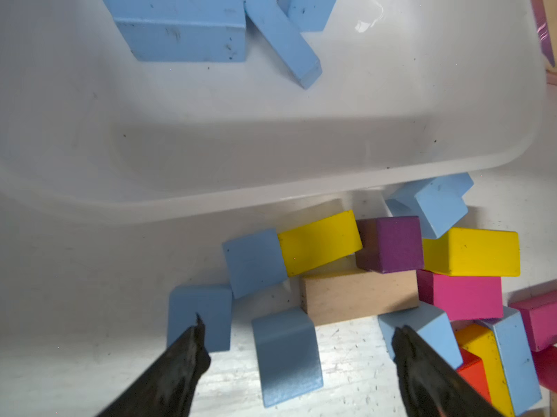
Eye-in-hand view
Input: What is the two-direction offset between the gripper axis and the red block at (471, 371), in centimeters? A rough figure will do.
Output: right: 10 centimeters; down: 6 centimeters
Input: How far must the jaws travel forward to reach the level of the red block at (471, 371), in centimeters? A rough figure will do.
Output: approximately 2 centimeters
